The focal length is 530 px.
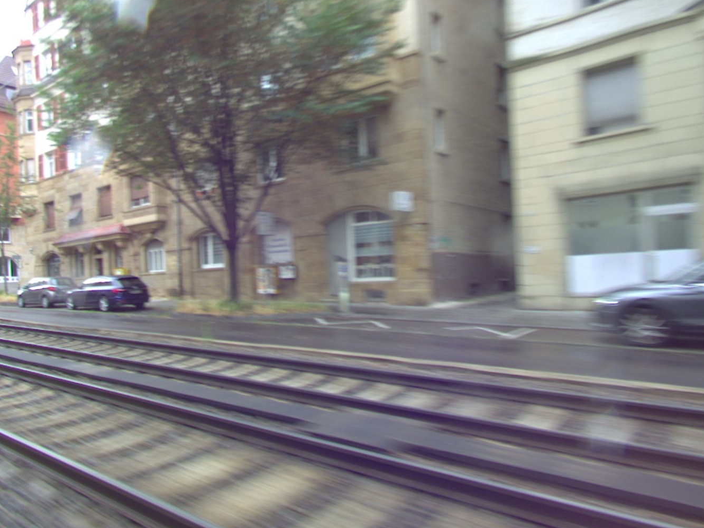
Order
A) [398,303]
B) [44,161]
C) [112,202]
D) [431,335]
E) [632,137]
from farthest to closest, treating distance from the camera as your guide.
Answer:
[44,161]
[112,202]
[398,303]
[632,137]
[431,335]

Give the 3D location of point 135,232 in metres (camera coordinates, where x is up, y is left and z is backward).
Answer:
(1.57, 11.11, -26.05)

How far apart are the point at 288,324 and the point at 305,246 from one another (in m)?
5.62

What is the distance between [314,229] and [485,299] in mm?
7023

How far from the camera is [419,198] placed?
57.2 feet

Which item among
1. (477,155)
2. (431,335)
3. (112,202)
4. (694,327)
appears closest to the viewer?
(694,327)

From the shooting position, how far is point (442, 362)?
8.82m

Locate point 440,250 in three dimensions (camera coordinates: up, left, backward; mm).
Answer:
(437, -2912, -18248)

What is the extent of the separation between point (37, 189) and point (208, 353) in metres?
30.9

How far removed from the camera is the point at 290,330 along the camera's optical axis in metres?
13.6

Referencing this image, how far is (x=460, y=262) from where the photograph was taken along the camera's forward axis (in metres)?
19.6

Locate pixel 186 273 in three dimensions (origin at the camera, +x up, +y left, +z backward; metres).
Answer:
(-0.43, 7.82, -24.16)

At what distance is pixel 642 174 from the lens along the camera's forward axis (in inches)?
553

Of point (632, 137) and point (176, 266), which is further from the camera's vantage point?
point (176, 266)

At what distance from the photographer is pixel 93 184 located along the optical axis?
2897cm

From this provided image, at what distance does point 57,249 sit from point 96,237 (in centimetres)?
426

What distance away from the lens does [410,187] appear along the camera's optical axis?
694 inches

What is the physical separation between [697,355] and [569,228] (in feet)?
21.1

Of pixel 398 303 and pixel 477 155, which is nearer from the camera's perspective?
pixel 398 303

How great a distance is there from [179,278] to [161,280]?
184 centimetres

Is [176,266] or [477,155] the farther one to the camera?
[176,266]

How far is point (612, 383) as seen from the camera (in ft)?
47.5

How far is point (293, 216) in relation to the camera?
20.4 meters
